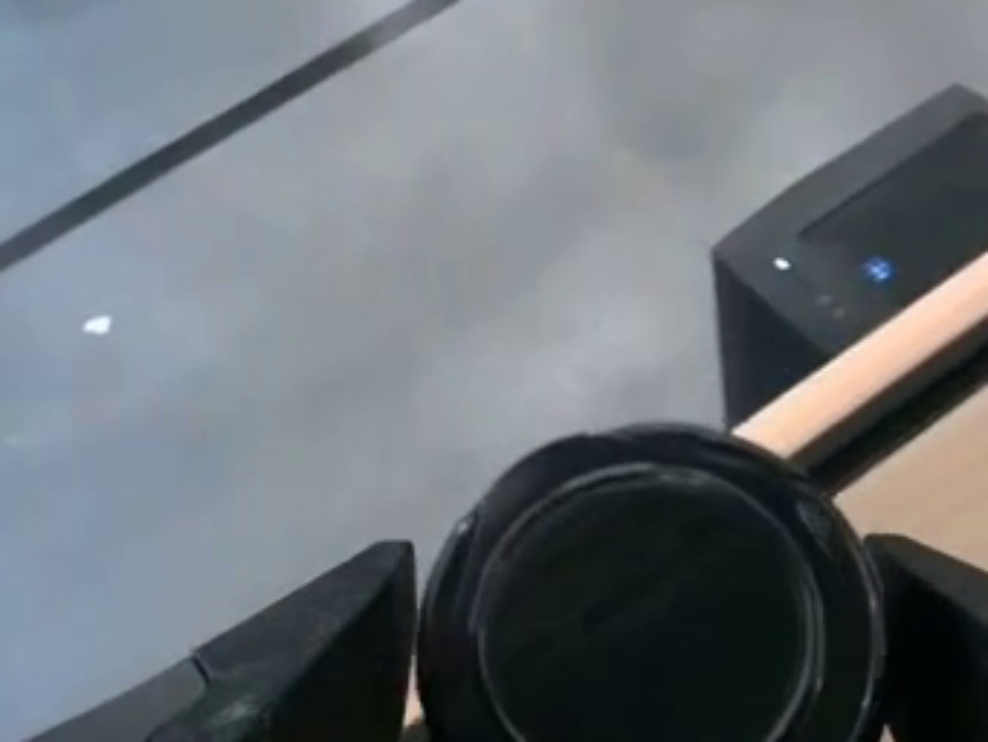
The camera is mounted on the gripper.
Give me the range from the camera to the black-lidded spice jar at (653, 650). I need it in centimeters. A rough figure will do.
Answer:
9
